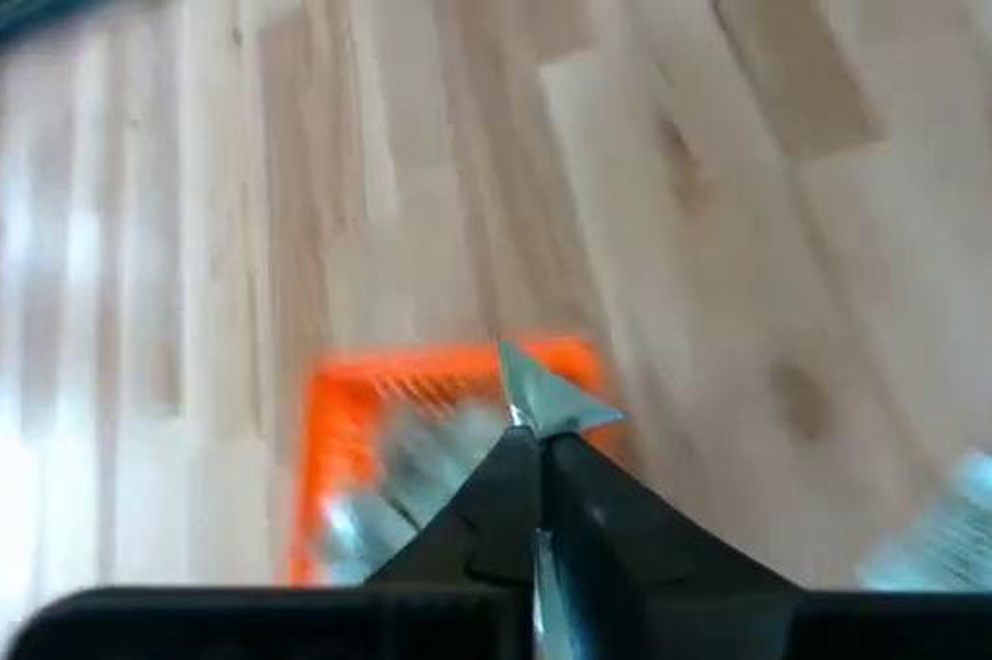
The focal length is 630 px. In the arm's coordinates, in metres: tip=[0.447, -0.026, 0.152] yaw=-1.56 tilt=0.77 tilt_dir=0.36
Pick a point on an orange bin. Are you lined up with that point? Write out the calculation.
Orange bin: pixel (433, 377)
Spot straight below the gripper: (643, 534)
Error right in the image ≈ -0.071 m
Error up in the image ≈ 0.058 m
Image right, in the arm's axes = (cos(yaw), sin(yaw)) = (cos(-1.56), sin(-1.56)) = (0.011, -1.000)
Image up, in the arm's axes = (-sin(yaw), cos(yaw)) = (1.000, 0.011)
Move = error right * image right + error up * image up = -0.071 * (0.011, -1.000) + 0.058 * (1.000, 0.011) = (0.057, 0.072) m
New position = tip + move = (0.447, -0.026) + (0.057, 0.072) = (0.504, 0.046) m
Length of the move = sqrt(0.057^2 + 0.072^2) = 0.092 m
Lined up (within 0.02 m)? 0.092 >= 0.02, so no
